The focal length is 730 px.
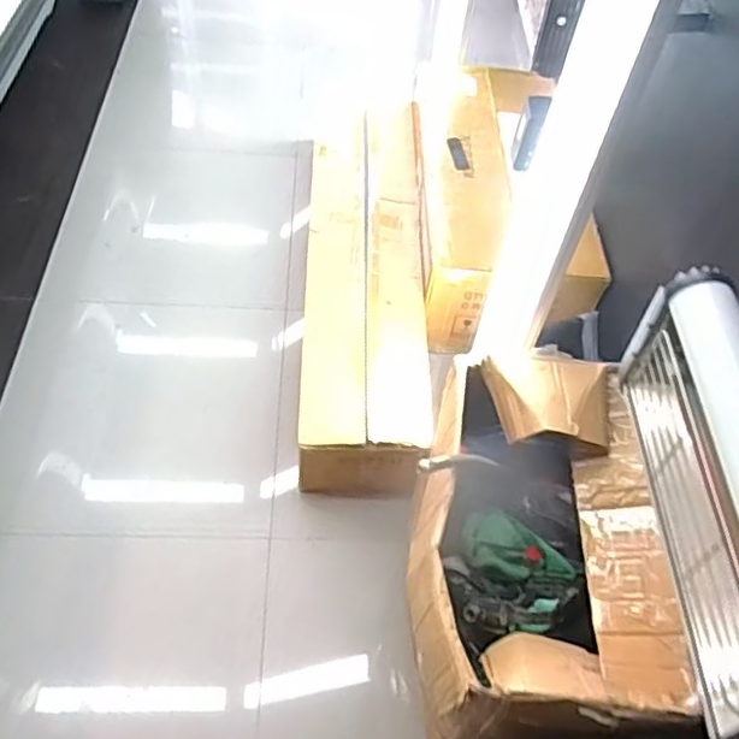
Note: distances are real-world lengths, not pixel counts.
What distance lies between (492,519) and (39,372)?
142.1 centimetres

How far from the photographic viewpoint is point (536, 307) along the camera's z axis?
3.884 ft

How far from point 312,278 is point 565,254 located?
637mm

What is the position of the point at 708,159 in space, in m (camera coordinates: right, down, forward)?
(0.551, -0.342, 1.182)

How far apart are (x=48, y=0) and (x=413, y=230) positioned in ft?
3.470

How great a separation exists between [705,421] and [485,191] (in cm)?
110.1

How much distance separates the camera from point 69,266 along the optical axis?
2.180 metres

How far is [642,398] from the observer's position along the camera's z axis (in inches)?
30.98

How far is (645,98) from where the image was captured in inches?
52.84

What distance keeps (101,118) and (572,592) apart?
179.7 centimetres

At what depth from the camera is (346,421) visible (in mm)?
1354

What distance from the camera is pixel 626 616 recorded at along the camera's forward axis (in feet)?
3.345

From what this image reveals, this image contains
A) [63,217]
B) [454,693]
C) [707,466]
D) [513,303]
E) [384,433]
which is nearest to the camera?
[707,466]

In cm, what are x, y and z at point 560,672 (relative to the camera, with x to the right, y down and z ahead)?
(25.2, 39.9, 95.8)

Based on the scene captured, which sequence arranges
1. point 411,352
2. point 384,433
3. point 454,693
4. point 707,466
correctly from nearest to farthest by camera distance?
1. point 707,466
2. point 454,693
3. point 384,433
4. point 411,352

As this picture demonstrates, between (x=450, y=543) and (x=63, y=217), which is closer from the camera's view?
(x=450, y=543)

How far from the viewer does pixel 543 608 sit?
1.149 metres

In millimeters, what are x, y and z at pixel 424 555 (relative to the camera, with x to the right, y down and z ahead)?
(79, 270, 1054)

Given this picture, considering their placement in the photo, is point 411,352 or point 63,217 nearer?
point 411,352

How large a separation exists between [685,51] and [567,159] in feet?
1.290

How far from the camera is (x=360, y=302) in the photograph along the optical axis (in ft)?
5.077

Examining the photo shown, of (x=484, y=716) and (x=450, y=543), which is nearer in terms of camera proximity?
(x=484, y=716)

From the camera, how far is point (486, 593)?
1192mm
